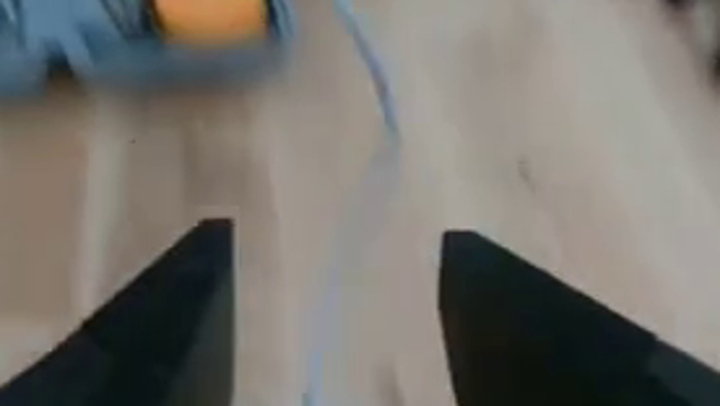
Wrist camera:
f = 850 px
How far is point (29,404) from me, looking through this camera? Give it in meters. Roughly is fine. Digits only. 0.06
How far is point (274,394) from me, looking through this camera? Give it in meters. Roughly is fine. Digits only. 0.33
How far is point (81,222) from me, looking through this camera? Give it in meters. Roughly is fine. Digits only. 0.36
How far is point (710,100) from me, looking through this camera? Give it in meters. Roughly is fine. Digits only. 0.49
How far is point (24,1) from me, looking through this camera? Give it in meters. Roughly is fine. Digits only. 0.40
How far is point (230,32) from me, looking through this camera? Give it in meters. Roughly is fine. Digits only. 0.42
